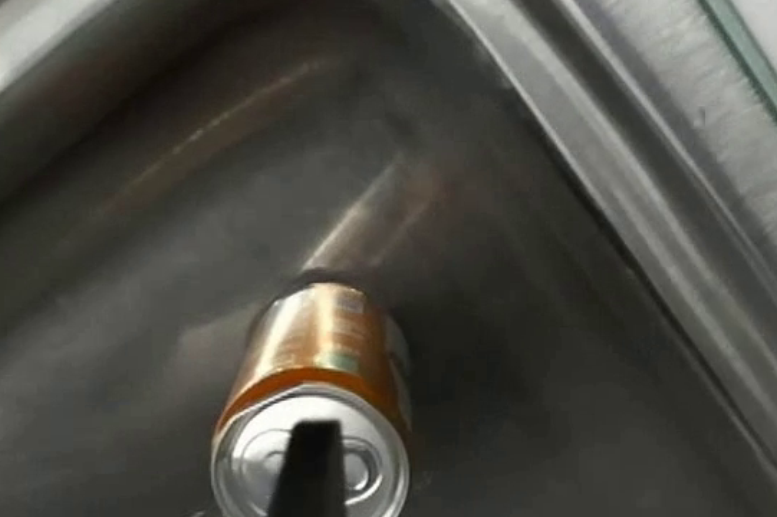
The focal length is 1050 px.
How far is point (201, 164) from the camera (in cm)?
36.4
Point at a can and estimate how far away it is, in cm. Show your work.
Position in the image: (325, 364)
Opposite edges: (232, 387), (407, 436)
Size in the image = sqrt((407 - 232)^2 + (436 - 387)^2) = 182 px
Actual size: about 5.2 cm
Distance = focal length * actual size / size in the image = 1050 * 5.2 / 182 = 30.0 cm
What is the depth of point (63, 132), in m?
0.331
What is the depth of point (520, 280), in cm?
38.1
